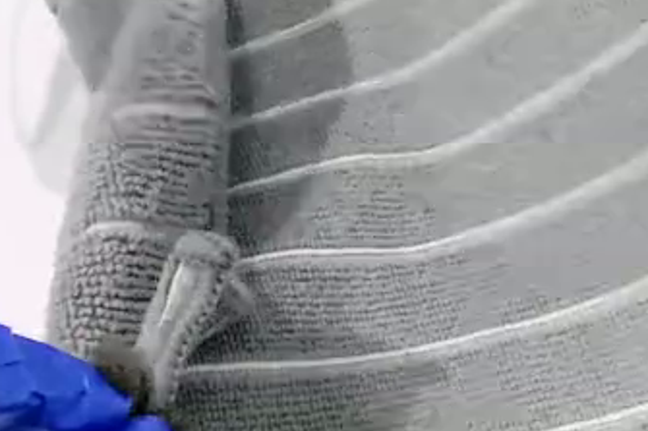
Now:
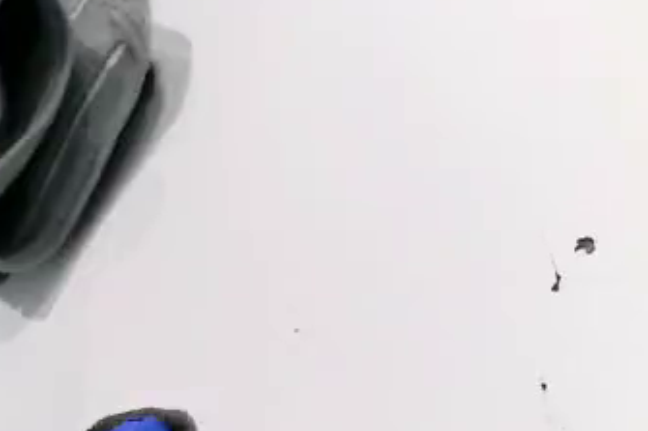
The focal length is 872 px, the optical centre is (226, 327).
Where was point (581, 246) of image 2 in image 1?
out of view
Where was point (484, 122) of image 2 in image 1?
out of view
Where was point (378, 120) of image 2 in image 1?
out of view
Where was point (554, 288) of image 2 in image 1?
out of view
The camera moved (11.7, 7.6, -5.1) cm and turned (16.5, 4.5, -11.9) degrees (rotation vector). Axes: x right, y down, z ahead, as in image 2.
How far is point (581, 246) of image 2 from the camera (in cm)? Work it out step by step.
Same point in image 1: out of view, so can't triangulate
Depth by eye ≈ 14.6 cm
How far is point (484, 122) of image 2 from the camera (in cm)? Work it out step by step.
Same point in image 1: out of view, so can't triangulate
Depth by eye ≈ 16.8 cm
